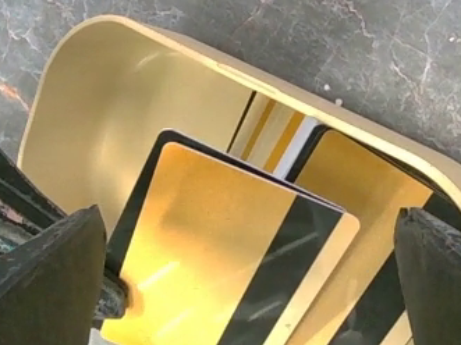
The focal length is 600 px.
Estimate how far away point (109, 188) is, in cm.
27.7
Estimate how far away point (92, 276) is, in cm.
13.5
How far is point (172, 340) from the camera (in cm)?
18.7
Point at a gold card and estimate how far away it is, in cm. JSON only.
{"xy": [226, 246], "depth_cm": 16.5}
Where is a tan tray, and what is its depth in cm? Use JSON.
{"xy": [137, 81], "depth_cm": 26.5}
